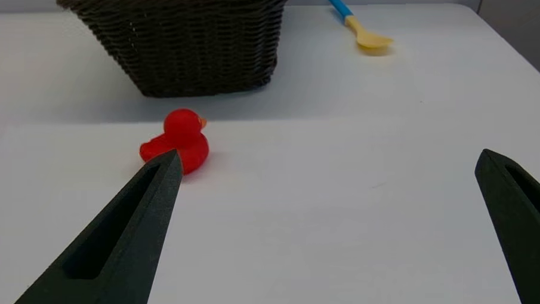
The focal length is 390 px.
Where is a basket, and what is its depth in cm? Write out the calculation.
Pixel: (184, 33)
Edges: (89, 29), (280, 29)
Apparent size = 280 - 89 = 191 px
True size ≈ 16.2 cm
Depth = focal length × true size / apparent size = 390 × 16.2 / 191 = 33.1 cm
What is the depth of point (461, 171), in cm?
28.3
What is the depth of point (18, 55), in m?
0.469
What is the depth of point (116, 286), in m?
0.077
